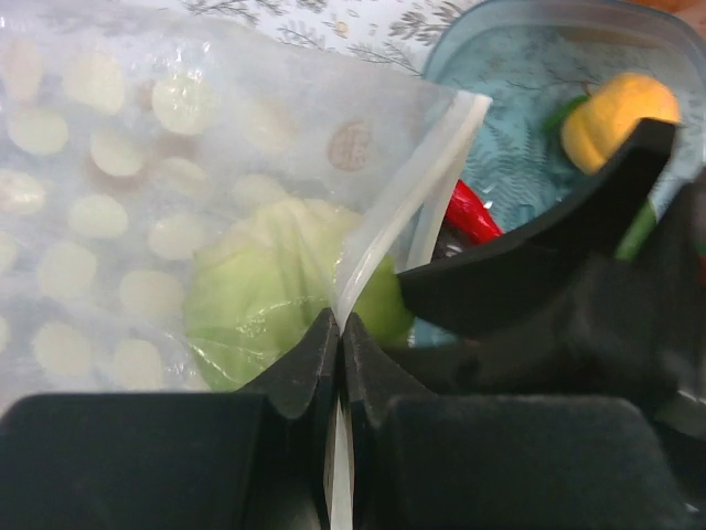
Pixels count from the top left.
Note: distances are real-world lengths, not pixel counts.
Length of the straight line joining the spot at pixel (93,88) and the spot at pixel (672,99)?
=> The Euclidean distance from the spot at pixel (93,88) to the spot at pixel (672,99) measures 40.1 centimetres.
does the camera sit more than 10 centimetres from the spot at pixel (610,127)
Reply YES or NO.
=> YES
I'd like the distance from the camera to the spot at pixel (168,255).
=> Measured from the camera, the spot at pixel (168,255) is 28.6 centimetres away.
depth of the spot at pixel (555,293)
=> Measured from the camera, the spot at pixel (555,293) is 15.1 centimetres away.
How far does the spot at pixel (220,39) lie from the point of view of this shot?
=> The depth of the spot at pixel (220,39) is 29.8 centimetres.
